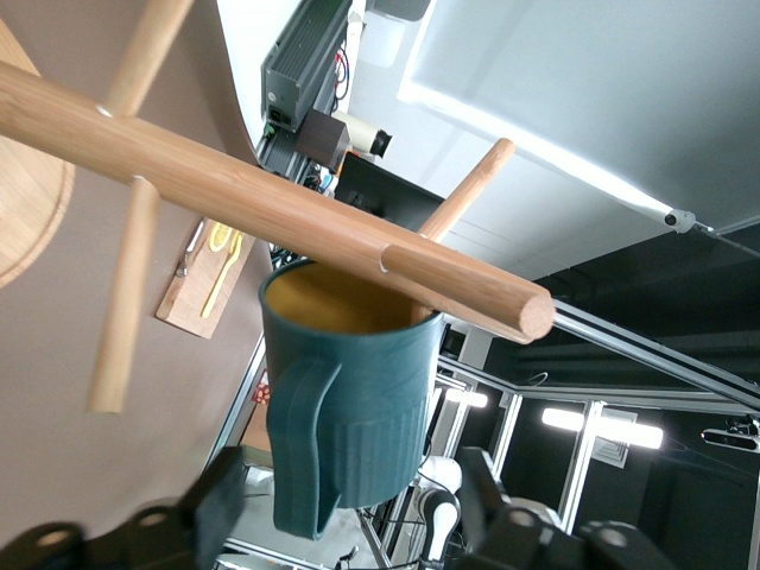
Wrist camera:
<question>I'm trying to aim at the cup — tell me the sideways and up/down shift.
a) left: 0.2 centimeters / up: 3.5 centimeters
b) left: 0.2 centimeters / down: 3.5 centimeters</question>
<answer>a</answer>
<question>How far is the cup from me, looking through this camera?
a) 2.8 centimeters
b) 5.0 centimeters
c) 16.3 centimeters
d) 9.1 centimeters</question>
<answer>c</answer>
